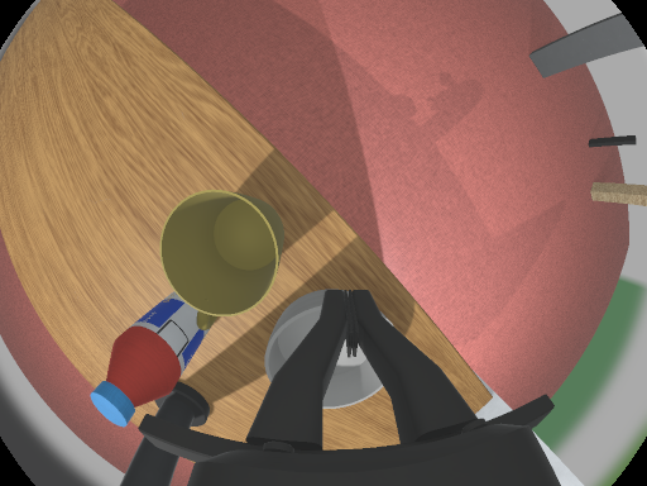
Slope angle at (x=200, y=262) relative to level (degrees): 88 deg
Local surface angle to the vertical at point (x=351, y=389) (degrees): 6 deg
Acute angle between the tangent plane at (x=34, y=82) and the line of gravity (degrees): 90 deg
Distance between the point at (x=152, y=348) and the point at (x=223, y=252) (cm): 12.3 centimeters
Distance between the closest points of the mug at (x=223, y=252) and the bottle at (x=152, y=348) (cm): 1.4 centimeters
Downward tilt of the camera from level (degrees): 79 deg
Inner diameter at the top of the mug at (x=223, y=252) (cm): 7.7 centimeters
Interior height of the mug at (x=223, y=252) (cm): 9.6 centimeters
